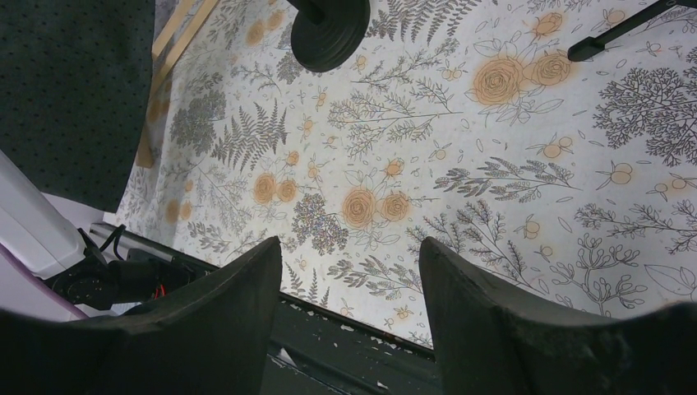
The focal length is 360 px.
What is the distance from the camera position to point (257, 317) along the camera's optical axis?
11.1 centimetres

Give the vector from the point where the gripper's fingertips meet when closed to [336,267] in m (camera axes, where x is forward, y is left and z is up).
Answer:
(0.218, 0.015, -0.050)

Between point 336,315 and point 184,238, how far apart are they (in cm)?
30.1

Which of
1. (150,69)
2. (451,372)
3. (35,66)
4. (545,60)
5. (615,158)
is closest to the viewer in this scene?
(451,372)

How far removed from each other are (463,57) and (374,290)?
0.23 m

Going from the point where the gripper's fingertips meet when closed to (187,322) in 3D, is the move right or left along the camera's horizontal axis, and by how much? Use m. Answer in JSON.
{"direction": "left", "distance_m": 0.030}

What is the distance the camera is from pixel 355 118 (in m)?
0.38

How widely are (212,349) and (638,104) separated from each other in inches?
11.84

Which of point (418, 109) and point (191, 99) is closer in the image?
point (418, 109)

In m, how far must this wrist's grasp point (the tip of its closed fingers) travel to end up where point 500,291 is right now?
0.07

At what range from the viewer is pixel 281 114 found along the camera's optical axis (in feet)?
1.49

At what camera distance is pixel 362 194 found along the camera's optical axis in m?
0.36

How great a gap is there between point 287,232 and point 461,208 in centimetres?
20.4

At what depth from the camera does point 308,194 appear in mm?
406

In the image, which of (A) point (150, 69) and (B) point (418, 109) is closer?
(B) point (418, 109)

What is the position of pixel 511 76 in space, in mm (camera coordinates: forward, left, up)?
(296, -134, 105)

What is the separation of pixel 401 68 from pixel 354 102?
2.41 inches

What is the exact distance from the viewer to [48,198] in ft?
2.25

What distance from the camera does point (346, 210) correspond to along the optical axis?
37.2 cm

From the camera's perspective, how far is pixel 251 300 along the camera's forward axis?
106mm

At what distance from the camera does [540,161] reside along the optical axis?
274mm

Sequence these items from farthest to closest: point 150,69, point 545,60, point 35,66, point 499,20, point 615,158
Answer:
point 150,69 > point 35,66 > point 499,20 > point 545,60 > point 615,158

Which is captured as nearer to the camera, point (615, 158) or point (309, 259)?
point (615, 158)

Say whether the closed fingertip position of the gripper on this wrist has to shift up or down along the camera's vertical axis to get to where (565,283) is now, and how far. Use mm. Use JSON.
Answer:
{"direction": "down", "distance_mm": 40}

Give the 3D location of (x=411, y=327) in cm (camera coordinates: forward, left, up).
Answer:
(31.2, -5.2, -11.0)

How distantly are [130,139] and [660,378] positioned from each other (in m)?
0.67

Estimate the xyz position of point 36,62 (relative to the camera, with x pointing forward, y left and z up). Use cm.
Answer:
(49.5, 44.4, 19.5)
